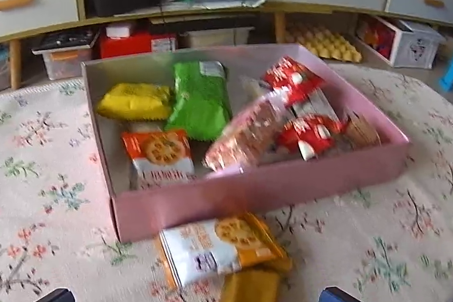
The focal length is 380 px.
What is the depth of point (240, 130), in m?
0.26
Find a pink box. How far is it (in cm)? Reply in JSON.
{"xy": [280, 185], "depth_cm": 26.3}
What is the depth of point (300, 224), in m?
0.27
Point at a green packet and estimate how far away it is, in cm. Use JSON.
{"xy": [201, 111], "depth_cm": 30.3}
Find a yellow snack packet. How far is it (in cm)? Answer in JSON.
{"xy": [128, 100], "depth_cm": 30.2}
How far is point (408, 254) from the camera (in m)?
0.26
